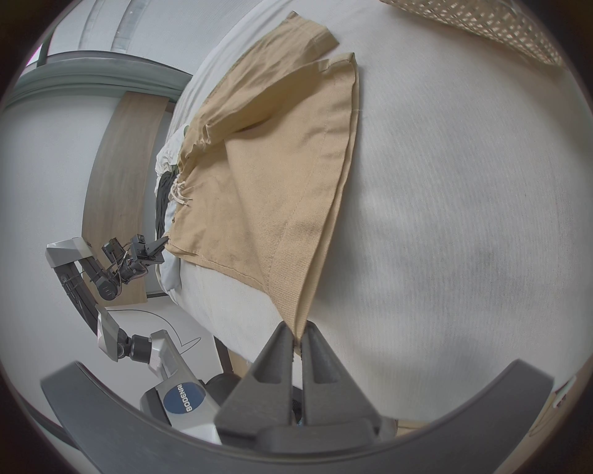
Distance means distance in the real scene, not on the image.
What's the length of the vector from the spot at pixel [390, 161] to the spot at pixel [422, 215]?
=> Somewhere around 0.04 m.
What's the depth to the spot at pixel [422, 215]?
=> Estimated at 0.08 m.
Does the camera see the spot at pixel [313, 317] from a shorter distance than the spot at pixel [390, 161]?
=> no
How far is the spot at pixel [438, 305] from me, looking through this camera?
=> Around 0.07 m.
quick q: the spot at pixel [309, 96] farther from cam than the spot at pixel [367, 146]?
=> yes
